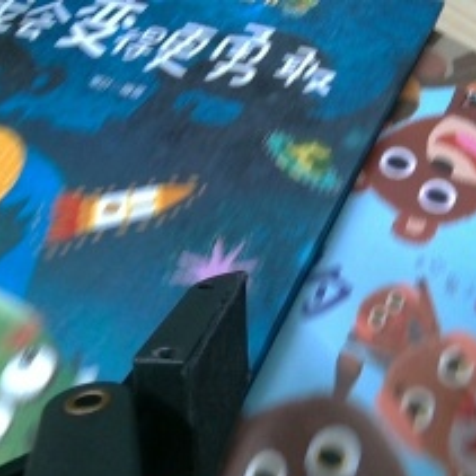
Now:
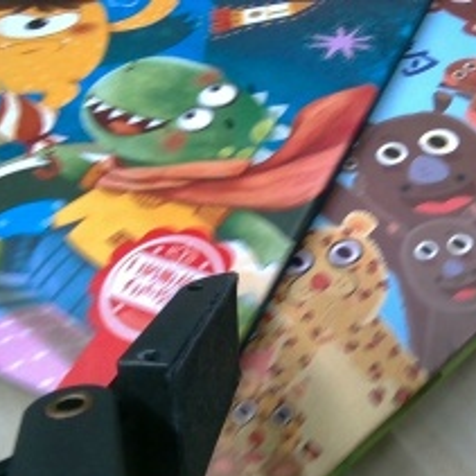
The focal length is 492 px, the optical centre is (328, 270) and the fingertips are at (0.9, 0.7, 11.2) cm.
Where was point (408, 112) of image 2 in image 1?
[298, 394]
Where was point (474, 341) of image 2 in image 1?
out of view
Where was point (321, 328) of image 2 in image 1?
out of view
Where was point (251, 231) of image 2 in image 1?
out of view
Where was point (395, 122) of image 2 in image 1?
[278, 415]
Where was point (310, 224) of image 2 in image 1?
out of view
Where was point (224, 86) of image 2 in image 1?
[40, 354]
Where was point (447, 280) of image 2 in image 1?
out of view
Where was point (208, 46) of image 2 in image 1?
[37, 269]
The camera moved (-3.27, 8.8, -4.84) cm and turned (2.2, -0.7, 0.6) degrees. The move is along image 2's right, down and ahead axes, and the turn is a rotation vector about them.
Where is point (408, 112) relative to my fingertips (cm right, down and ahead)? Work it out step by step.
Match in image 1: (298, 394)
Lens distortion: small
Without the rotation = (298, 394) rotated by (-2.2, 0.7, -0.6) degrees = (305, 414)
Parallax in y = 414 - 112 = 302 px
Pixels from centre = 414 - 270 = 144 px
Depth = (focal length * move down - pixels from centre * move ahead) / parallax = (492 * 8.8 - 144 * (-4.84)) / 302 = (4329.6 - (-696.96)) / 302 = 5026.56 / 302 = 16.6 cm
Right of the camera = (x - centre x) * depth / focal length = (408 - 328) * 16.6 / 492 = 2.7 cm
Down from the camera = (y - centre y) * depth / focal length = (112 - 270) * 16.6 / 492 = -5.3 cm
From the fingertips = (right, down, depth) - fingertips = (2.7, -5.3, 16.6) - (0.9, 0.7, 11.2) = (1.8, -6.0, 5.4) cm
Between the fingers? no
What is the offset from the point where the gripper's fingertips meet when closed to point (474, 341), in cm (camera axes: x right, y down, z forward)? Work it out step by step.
Match in image 1: out of view, so can't triangulate
Depth: about 12.4 cm
Right of the camera = (x - centre x) * depth / focal length = (474 - 328) * 12.4 / 492 = 3.7 cm
Down from the camera = (y - centre y) * depth / focal length = (341 - 270) * 12.4 / 492 = 1.8 cm
From the fingertips = (right, down, depth) - fingertips = (3.7, 1.8, 12.4) - (0.9, 0.7, 11.2) = (2.8, 1.1, 1.2) cm
Between the fingers? maybe
